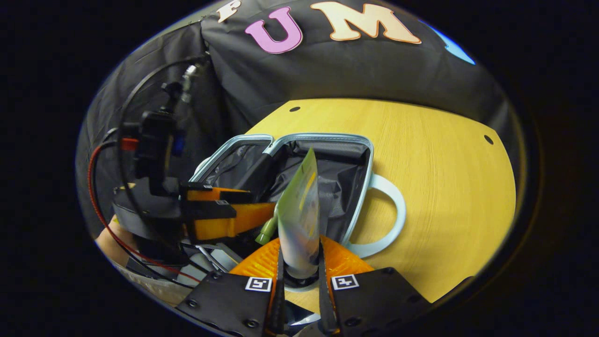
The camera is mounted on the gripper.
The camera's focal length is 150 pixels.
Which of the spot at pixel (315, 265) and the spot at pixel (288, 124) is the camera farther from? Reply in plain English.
The spot at pixel (288, 124) is further.

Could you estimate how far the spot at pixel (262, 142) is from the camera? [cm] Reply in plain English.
It's roughly 42.4 cm from the lens.

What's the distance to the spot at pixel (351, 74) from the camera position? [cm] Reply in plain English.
45.9 cm.

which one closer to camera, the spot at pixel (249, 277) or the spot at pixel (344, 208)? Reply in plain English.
It's the spot at pixel (249, 277).

